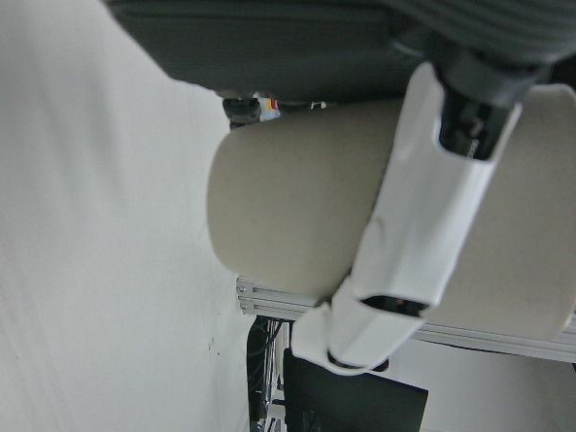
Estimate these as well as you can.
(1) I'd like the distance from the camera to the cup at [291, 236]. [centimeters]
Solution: 11.2
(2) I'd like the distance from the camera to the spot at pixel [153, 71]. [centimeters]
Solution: 38.2
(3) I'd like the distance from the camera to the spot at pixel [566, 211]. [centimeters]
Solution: 9.0
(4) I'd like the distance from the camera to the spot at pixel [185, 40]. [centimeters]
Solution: 8.1
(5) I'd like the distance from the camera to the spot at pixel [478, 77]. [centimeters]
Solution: 6.7
